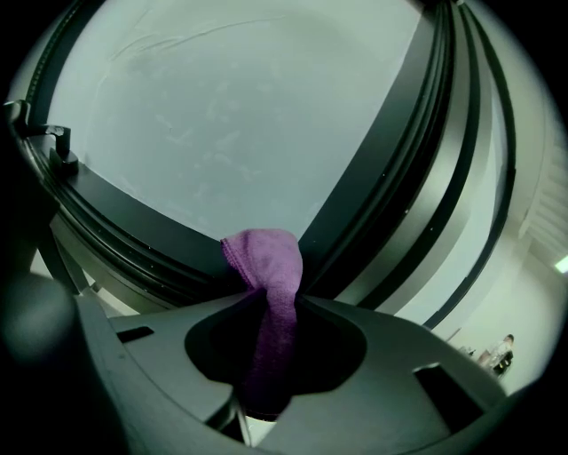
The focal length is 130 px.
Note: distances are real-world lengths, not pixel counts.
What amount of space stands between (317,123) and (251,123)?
0.06 meters

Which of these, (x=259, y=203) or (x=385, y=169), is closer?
(x=385, y=169)

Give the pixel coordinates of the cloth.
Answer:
(266, 267)

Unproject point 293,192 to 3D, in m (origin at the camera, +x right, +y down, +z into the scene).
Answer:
(0.009, -0.034, 0.134)

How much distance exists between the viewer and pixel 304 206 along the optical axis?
0.14 m

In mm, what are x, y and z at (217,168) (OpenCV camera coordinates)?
(-65, -56, 117)

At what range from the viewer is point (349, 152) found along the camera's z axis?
4.73 inches

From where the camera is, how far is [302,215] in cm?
14.6

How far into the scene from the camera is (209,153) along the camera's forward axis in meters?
0.11

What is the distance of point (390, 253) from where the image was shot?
7.0 centimetres

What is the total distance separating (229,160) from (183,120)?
6.6 centimetres

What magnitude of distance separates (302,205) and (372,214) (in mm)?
74

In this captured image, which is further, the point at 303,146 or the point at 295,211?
the point at 295,211

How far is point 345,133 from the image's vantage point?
0.11m

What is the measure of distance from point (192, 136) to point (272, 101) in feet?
0.27

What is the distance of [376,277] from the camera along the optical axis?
78 mm

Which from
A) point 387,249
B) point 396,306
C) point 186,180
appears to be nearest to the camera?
point 387,249

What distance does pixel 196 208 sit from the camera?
13.0cm
